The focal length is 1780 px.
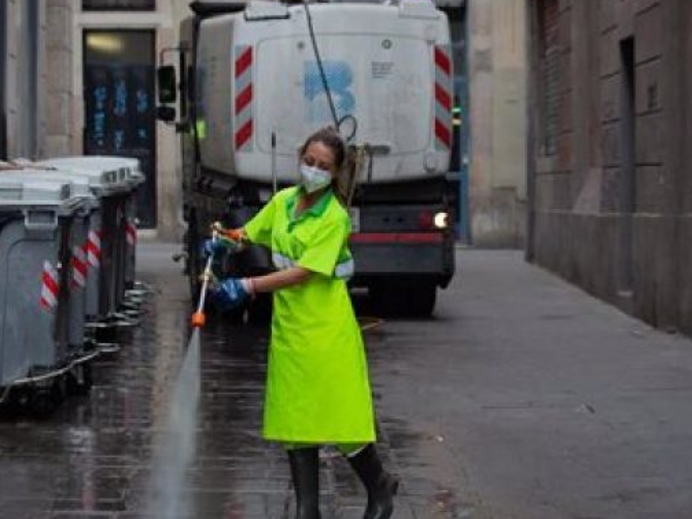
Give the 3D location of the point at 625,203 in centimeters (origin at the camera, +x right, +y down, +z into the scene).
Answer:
(268, -53, 1714)

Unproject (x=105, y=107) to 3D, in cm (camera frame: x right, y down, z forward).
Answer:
(-403, -254, 2971)

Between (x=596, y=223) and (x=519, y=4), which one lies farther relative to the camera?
(x=519, y=4)

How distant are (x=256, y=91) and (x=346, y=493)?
28.5 ft

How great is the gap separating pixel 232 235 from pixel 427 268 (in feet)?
30.3

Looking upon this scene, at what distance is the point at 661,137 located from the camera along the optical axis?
15.2 metres

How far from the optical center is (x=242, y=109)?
16.6m

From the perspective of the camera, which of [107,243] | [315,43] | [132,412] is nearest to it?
[132,412]

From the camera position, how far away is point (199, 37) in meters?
18.0

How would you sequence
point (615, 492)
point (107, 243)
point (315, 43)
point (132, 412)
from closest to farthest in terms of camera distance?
point (615, 492) < point (132, 412) < point (107, 243) < point (315, 43)

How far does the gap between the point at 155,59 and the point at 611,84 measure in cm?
1330

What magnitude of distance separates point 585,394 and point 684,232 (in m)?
2.89

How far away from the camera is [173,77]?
769 inches

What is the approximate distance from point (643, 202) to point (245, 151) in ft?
12.0

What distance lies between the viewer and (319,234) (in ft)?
23.7

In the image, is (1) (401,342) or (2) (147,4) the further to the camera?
(2) (147,4)

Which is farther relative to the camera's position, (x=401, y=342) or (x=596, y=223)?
(x=596, y=223)

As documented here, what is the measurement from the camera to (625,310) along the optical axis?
1702 cm

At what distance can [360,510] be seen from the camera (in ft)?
26.0

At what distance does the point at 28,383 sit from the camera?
10141mm

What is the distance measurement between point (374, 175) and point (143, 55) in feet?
45.1

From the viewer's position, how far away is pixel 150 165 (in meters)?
29.6

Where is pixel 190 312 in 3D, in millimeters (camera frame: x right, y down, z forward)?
(-1525, 517, 17419)
